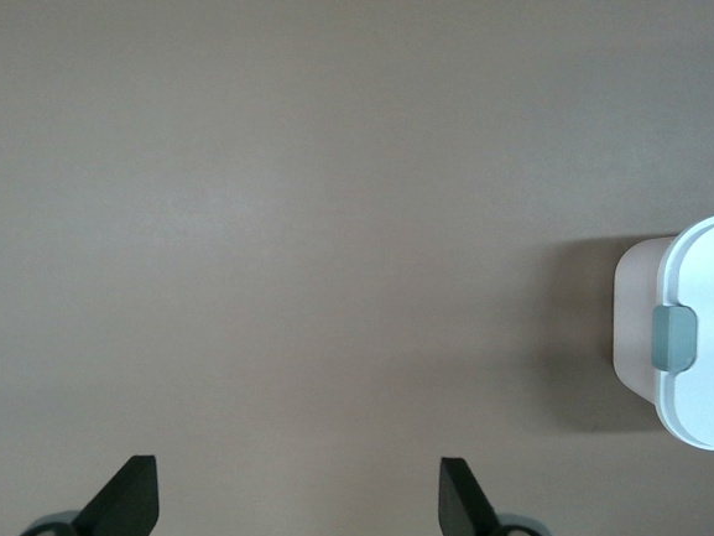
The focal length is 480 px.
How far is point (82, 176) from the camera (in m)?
0.63
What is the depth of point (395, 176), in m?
0.61
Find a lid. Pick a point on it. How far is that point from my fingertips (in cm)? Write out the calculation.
Where the fingertips would meet: pixel (297, 483), depth ~ 16.4 cm
Lid: pixel (686, 337), depth ~ 46.1 cm
Forward = object depth - fingertip depth = 46.1 - 16.4 = 29.7 cm
Right of the fingertips ~ 35.8 cm
Down from the fingertips ~ -2.8 cm
Total distance = sqrt(forward**2 + right**2 + down**2) = sqrt(29.7**2 + 35.8**2 + (-2.8)**2) = 46.6 cm
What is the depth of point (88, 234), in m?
0.63
